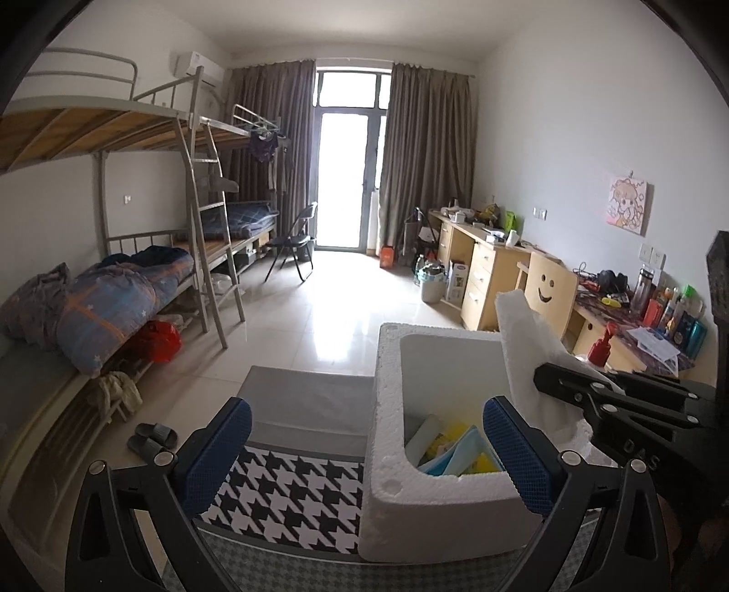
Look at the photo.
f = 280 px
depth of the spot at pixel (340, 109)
2898 mm
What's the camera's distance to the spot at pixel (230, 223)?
2623 mm
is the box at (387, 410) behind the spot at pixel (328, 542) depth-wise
no
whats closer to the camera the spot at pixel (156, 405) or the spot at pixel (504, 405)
the spot at pixel (504, 405)
